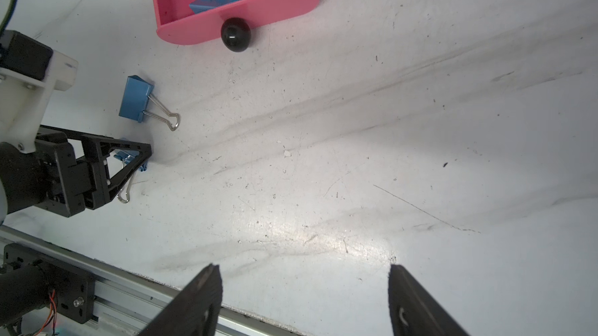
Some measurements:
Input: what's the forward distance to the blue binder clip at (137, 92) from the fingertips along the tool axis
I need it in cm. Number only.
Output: 21.6
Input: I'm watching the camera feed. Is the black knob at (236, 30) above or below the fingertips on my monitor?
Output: above
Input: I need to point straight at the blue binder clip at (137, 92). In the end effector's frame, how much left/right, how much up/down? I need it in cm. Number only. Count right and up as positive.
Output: [-21.1, 2.3]
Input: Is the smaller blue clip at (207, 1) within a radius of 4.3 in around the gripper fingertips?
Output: no
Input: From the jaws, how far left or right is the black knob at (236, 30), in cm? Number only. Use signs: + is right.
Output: -7.1
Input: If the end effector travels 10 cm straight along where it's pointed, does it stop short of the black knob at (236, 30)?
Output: yes
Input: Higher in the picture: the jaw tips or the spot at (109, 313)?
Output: the jaw tips
